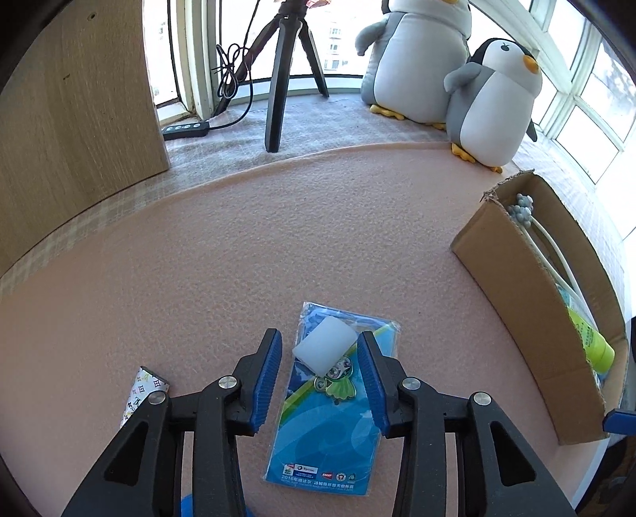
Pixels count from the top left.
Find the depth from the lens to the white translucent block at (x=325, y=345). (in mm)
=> 123 millimetres.
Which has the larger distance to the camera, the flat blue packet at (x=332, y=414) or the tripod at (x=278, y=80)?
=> The tripod.
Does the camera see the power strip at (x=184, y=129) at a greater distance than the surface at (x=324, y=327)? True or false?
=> True.
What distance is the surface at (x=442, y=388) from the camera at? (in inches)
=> 5.2 inches.
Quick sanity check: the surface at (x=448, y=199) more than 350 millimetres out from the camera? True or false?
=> False.
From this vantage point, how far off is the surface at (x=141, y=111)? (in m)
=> 0.145 metres.
